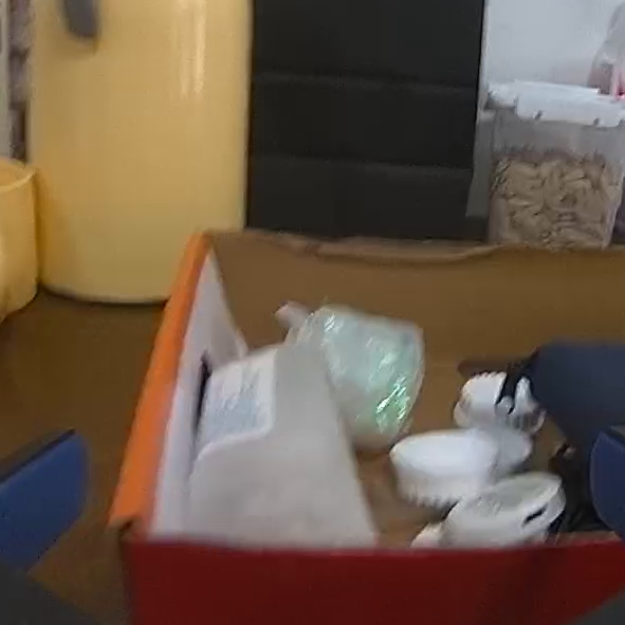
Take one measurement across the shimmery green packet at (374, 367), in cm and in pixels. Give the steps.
True size ≈ 5.8 cm
Edge pixels: (334, 304), (410, 423)
Apparent size = √((410 - 334)² + (423 - 304)²) = 141 px
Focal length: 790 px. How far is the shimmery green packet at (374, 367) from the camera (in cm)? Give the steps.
Distance = focal length · true size / apparent size = 790 · 5.8 / 141 = 32.5 cm
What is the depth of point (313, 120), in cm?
58.2
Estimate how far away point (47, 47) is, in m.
0.42
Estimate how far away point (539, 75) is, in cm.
69.0
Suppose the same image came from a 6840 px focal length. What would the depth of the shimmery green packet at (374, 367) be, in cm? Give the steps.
Distance = focal length · true size / apparent size = 6840 · 5.8 / 141 = 281.4 cm
